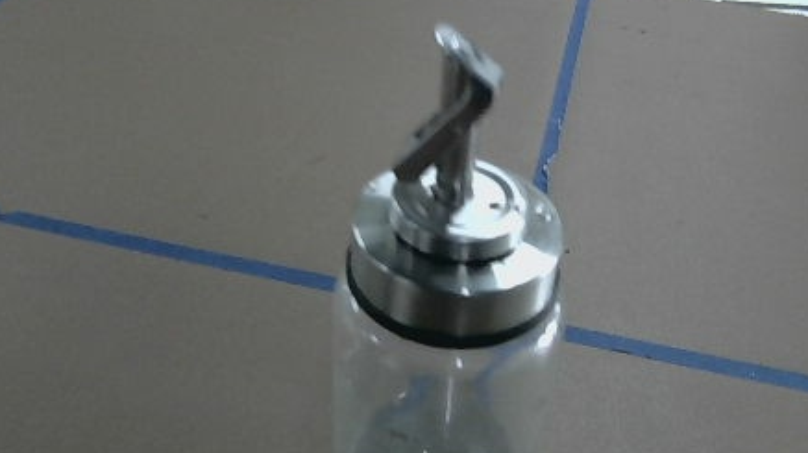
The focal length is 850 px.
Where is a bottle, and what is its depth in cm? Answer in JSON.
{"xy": [446, 302], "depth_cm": 19.2}
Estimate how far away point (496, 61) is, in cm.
59.7
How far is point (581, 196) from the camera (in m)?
0.489
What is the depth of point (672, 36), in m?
0.656
